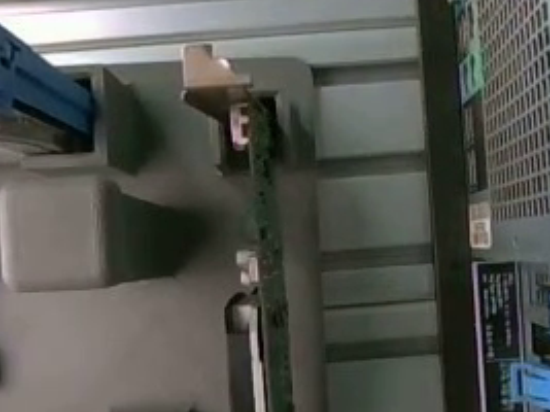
The holder located at [60, 235] lies at roughly 8 inches from the camera.
The gpu located at [260, 305] lies at roughly 11 inches from the camera.
Pixel [91, 262] lies at roughly 8 inches from the camera.
Pixel [235, 17] lies at roughly 14 inches from the camera.
Pixel [58, 180] lies at roughly 8 inches from the camera.
Pixel [400, 120] lies at roughly 14 inches from the camera.
From where the picture was taken, pixel [174, 151] is about 14 inches away.
